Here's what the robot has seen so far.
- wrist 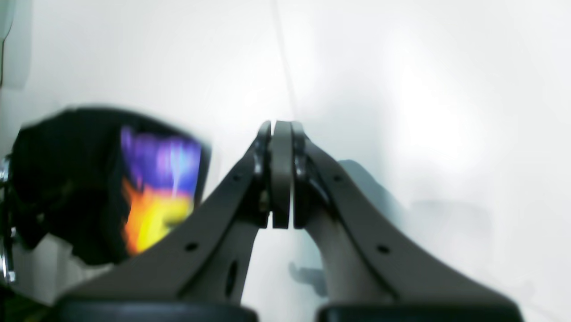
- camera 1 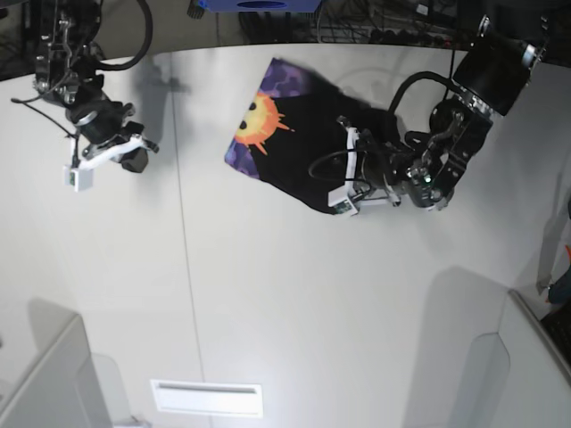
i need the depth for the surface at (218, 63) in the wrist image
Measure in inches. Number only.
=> 9.8
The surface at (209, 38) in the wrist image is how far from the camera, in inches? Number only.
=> 9.9
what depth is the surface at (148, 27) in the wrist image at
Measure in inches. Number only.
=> 11.3
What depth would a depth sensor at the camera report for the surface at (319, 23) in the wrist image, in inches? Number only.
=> 8.1
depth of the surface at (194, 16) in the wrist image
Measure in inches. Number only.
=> 10.1
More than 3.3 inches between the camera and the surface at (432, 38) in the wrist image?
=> yep
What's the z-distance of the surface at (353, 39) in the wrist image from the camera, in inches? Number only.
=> 7.7
